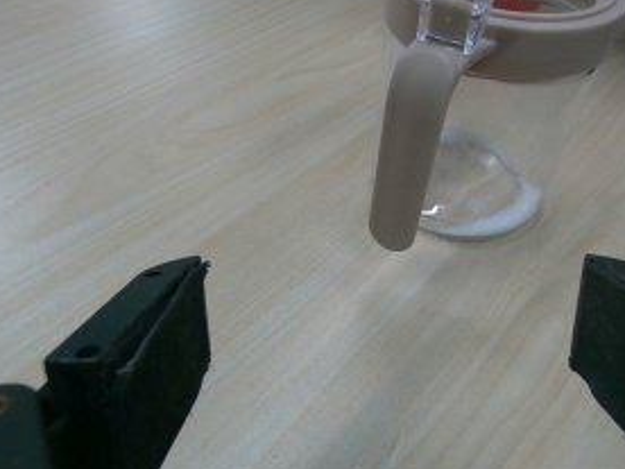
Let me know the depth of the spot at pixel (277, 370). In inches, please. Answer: 6.6 inches
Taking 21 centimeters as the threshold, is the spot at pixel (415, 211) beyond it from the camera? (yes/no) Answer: No
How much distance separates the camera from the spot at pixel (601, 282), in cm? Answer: 8.1 centimeters
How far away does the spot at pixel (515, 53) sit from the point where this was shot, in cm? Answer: 14.0 centimeters
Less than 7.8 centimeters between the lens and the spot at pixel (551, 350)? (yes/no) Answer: No
